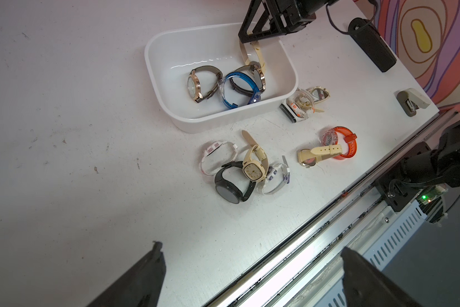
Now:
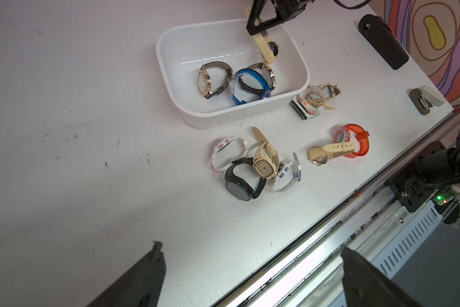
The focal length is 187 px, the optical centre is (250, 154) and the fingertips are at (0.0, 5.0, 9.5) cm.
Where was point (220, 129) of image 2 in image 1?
[210, 132]
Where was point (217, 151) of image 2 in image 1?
[206, 155]
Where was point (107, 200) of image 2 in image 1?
[97, 205]
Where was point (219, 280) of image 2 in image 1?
[209, 281]
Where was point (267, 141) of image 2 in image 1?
[257, 144]
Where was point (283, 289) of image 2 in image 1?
[272, 289]
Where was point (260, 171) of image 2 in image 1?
[249, 174]
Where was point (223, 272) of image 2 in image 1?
[213, 274]
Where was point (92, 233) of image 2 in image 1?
[82, 238]
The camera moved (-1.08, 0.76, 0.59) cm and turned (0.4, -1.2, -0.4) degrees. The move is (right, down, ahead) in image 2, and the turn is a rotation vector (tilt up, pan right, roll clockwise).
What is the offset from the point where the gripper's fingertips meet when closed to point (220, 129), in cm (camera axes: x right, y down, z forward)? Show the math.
Match in image 1: (210, 132)
Lens distortion: small
Corrected for the turn = (210, 132) rotated by (-0.4, 1.2, 0.4) degrees = (214, 133)
Disparity in x = 214 - 220 = -6 px, too small to triangulate
Depth ≈ 33.4 cm
Right of the camera ≈ -5.3 cm
Down from the camera ≈ -4.3 cm
Offset = (right, down, depth) - fingertips = (-5.3, -4.3, 33.4) - (0.0, 5.0, 9.5) = (-5.3, -9.3, 23.9) cm
Between the fingers? no
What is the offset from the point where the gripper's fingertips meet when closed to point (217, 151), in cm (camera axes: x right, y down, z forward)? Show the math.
Match in image 1: (206, 155)
Lens distortion: small
Corrected for the turn = (206, 155) rotated by (-0.4, 1.2, 0.4) degrees = (210, 156)
Disparity in x = 210 - 217 = -7 px, too small to triangulate
Depth ≈ 29.4 cm
Right of the camera = (x - centre x) × depth / focal length = (217 - 250) × 29.4 / 187 = -5.2 cm
Down from the camera = (y - centre y) × depth / focal length = (151 - 154) × 29.4 / 187 = -0.5 cm
Offset = (right, down, depth) - fingertips = (-5.2, -0.5, 29.4) - (0.0, 5.0, 9.5) = (-5.2, -5.5, 19.9) cm
Between the fingers? no
